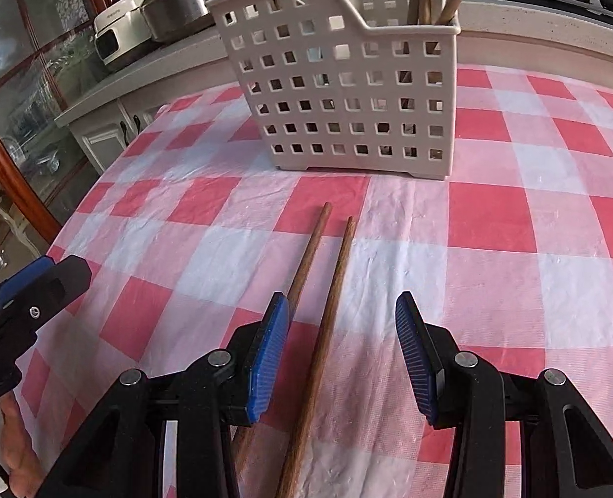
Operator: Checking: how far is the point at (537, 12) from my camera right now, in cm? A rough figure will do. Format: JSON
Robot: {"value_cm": 19}
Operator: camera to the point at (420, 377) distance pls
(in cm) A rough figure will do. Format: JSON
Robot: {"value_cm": 8}
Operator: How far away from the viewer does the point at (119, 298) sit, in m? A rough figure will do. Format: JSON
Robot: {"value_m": 0.21}
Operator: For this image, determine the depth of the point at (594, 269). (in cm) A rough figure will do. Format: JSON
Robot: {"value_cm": 12}
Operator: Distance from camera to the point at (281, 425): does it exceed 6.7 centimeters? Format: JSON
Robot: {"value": true}
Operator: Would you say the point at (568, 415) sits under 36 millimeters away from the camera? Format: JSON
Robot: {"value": false}
